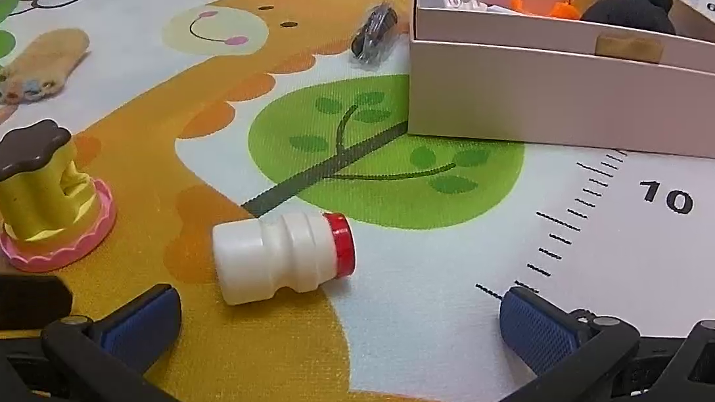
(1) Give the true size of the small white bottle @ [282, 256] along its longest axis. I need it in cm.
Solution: It comes to about 4 centimeters.
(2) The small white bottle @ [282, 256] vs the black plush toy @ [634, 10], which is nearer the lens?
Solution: Should be the small white bottle.
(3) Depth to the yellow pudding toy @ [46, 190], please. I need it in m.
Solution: About 0.16 meters.
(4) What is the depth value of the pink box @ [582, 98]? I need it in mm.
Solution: Maybe 218 millimeters.
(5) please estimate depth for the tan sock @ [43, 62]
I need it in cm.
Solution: It's about 32 centimeters away.
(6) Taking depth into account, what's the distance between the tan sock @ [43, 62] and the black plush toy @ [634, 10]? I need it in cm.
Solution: About 41 centimeters apart.
